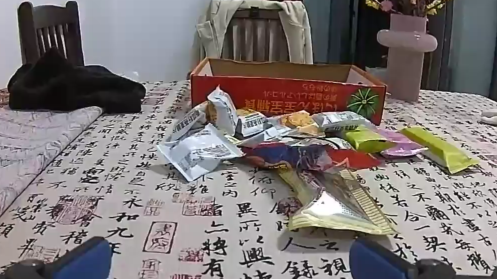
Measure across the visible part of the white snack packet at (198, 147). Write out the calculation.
Real size ≈ 4.9 cm
Edge pixels: (191, 134), (210, 171)
Size in pixels = √((210 - 191)² + (171 - 134)²) = 42 px
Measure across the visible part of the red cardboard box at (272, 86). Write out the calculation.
Real size ≈ 32.4 cm
Edge pixels: (190, 80), (385, 96)
Size in pixels = √((385 - 190)² + (96 - 80)²) = 196 px
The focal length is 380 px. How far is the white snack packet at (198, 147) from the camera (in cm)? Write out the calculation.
Depth = focal length · real size / size in pixels = 380 · 4.9 / 42 = 44.3 cm
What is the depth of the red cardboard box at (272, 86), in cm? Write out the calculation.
Depth = focal length · real size / size in pixels = 380 · 32.4 / 196 = 62.8 cm
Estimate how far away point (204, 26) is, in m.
1.551
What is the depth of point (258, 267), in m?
0.266
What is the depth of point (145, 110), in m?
0.652
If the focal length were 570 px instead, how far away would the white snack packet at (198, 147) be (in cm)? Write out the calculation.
Depth = focal length · real size / size in pixels = 570 · 4.9 / 42 = 66.5 cm
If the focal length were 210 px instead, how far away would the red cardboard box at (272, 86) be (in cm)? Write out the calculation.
Depth = focal length · real size / size in pixels = 210 · 32.4 / 196 = 34.7 cm
